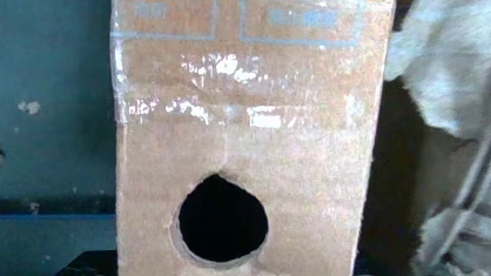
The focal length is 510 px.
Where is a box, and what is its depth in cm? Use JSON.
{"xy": [250, 21], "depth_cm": 9.0}
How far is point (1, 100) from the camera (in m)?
0.255
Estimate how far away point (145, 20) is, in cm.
9.0
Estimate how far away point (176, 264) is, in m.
0.107
